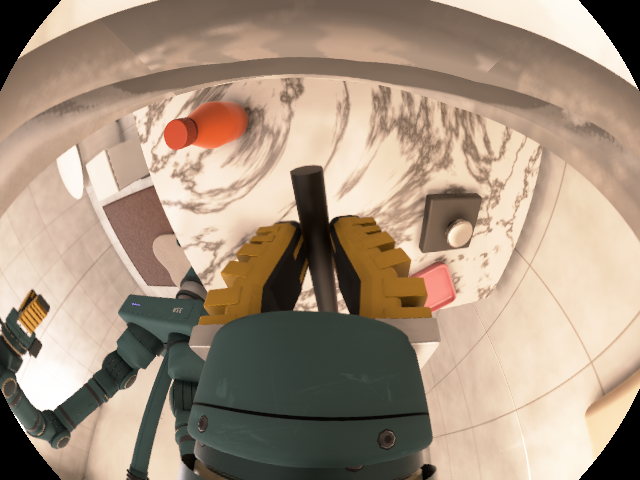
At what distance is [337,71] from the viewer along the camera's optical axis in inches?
2.69

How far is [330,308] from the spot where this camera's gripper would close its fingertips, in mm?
49

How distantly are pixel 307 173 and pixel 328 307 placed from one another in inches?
3.65

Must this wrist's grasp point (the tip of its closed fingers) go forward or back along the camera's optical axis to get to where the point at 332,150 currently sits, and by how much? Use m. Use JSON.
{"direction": "forward", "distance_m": 0.161}

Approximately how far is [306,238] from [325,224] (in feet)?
0.042

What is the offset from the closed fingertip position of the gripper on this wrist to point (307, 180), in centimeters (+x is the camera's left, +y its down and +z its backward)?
(0.4, -3.3, 2.7)

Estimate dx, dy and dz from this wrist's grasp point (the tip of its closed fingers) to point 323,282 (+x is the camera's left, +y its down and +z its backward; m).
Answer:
(-0.003, 0.019, -0.009)

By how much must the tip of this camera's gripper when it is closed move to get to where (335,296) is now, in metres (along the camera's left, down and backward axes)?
(-0.012, 0.032, -0.024)

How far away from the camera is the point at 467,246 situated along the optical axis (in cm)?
34.2

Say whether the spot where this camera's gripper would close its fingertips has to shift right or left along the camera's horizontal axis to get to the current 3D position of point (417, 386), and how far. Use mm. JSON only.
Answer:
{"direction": "right", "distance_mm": 24}

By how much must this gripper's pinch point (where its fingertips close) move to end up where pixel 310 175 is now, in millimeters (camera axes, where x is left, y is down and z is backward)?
(3, -35, 28)

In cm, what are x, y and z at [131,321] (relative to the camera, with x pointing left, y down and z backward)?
(62.3, 26.9, -46.9)

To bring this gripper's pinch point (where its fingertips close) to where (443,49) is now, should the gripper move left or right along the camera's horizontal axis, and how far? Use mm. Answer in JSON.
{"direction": "right", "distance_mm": 22}

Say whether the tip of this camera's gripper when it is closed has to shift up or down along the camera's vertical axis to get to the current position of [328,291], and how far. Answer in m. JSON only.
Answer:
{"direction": "down", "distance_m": 0.026}

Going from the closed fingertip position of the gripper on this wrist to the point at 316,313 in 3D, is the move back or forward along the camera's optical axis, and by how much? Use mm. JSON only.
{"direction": "back", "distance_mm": 73}

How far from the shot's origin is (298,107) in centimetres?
24.5

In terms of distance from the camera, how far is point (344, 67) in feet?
0.234

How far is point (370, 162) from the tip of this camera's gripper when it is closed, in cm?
22.0

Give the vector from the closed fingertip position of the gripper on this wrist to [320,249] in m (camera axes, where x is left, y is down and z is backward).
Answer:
(-0.001, -0.002, 0.005)
